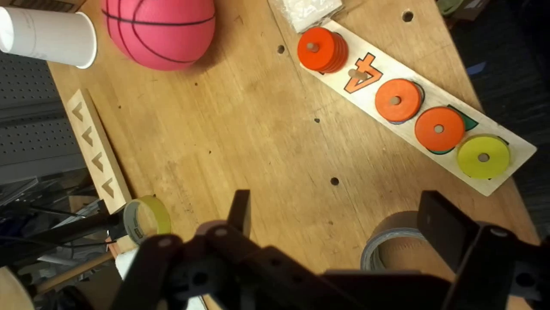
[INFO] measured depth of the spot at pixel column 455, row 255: 12.9 centimetres
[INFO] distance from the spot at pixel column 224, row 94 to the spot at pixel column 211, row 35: 7.2 centimetres
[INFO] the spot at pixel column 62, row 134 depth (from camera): 110.6 centimetres
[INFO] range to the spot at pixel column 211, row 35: 36.7 centimetres
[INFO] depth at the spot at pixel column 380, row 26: 30.0 centimetres
